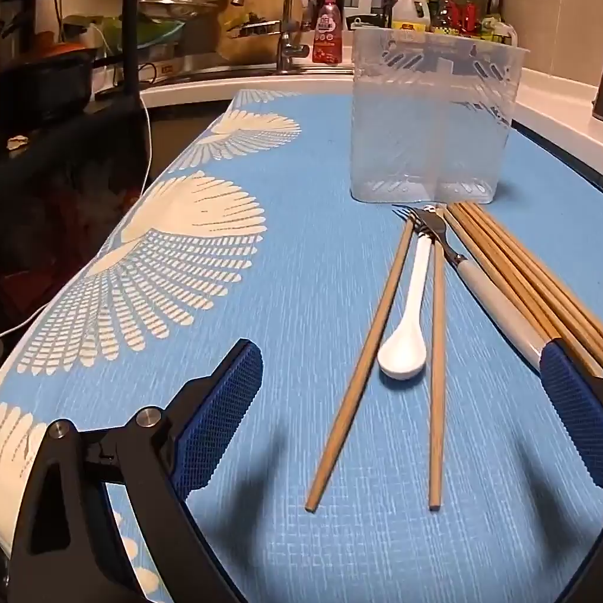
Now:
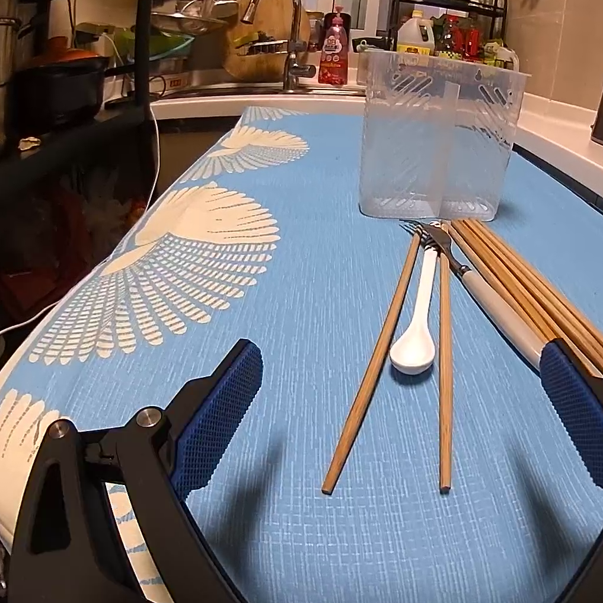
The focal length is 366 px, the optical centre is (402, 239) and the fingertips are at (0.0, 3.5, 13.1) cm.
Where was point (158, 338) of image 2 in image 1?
[140, 343]
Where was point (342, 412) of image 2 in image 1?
[328, 421]
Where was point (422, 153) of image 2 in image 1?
[416, 133]
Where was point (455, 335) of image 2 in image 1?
[449, 334]
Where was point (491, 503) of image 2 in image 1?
[483, 520]
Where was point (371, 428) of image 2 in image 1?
[357, 440]
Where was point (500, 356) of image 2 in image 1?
[497, 356]
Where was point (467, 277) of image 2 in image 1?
[463, 268]
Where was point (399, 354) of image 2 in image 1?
[387, 358]
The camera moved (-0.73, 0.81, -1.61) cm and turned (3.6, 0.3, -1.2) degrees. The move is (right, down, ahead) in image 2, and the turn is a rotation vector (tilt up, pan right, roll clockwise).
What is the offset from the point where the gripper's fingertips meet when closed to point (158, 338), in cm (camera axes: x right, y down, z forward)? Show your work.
Same point in image 1: (140, 343)
Lens distortion: too large to triangulate
Depth ≈ 16.9 cm
Right of the camera ≈ -14.0 cm
Down from the camera ≈ 5.7 cm
Offset = (right, down, depth) - fingertips = (-14.0, 5.7, 16.9) - (0.0, 3.5, 13.1) = (-14.0, 2.2, 3.8) cm
Between the fingers? no
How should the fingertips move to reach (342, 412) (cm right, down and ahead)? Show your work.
Same point in image 1: (328, 421)
Lens distortion: too large to triangulate
Depth ≈ 15.2 cm
Right of the camera ≈ -2.8 cm
Down from the camera ≈ 7.9 cm
Offset = (right, down, depth) - fingertips = (-2.8, 7.9, 15.2) - (0.0, 3.5, 13.1) = (-2.8, 4.4, 2.1) cm
Between the fingers? no
